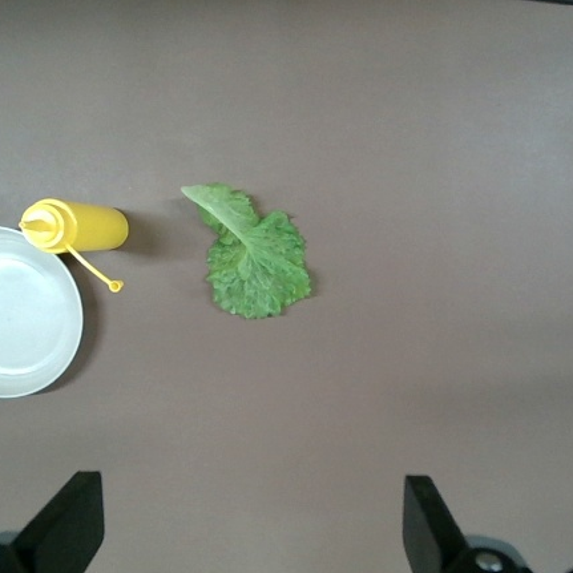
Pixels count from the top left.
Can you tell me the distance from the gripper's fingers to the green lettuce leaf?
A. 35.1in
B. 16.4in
B.
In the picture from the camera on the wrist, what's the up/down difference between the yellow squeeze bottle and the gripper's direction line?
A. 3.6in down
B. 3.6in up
B.
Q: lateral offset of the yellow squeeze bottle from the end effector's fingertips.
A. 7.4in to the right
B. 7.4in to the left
B.
